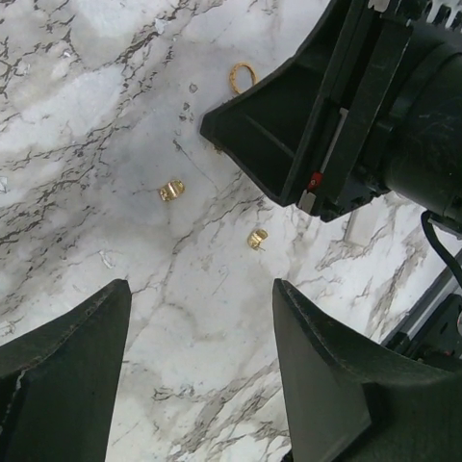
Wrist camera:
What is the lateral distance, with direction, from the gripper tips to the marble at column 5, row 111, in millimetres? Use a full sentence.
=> I need to move sideways to line up with the marble at column 5, row 111, and the move is 91mm left.
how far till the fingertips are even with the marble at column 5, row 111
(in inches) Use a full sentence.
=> Along the tool axis, the marble at column 5, row 111 sits beyond the tool tip by 3.4in.
